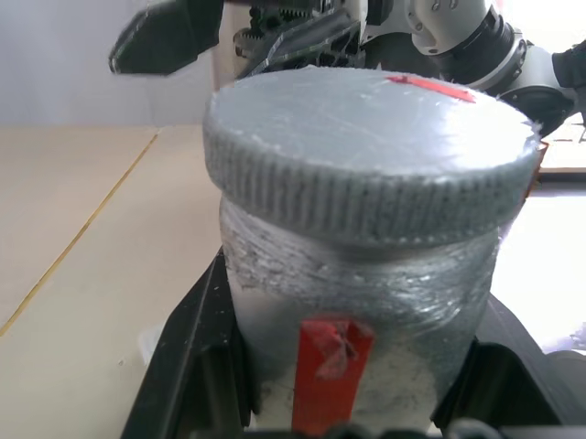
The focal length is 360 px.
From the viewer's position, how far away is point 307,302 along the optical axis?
0.177 feet

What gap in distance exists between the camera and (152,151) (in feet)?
1.660

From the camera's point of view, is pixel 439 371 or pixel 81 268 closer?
pixel 439 371

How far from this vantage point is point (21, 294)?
0.278 metres

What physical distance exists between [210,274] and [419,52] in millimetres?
245

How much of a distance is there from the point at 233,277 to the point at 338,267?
1.8cm

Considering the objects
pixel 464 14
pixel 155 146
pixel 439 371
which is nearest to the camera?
pixel 439 371

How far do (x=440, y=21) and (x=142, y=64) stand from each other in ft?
0.622

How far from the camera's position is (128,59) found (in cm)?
13.6

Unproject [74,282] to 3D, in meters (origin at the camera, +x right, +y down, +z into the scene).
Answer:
(-0.177, 0.050, 0.290)

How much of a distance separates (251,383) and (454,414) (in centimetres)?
3.8

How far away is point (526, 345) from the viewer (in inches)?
2.38

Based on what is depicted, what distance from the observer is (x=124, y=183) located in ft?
1.400

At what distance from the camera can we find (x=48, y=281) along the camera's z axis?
0.291m

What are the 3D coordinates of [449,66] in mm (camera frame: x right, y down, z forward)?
(113, -112, 259)

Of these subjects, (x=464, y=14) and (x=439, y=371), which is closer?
(x=439, y=371)

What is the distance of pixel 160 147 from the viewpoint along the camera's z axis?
1.692 feet

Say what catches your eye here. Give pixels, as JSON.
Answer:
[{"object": "grey lid", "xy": [366, 147]}]
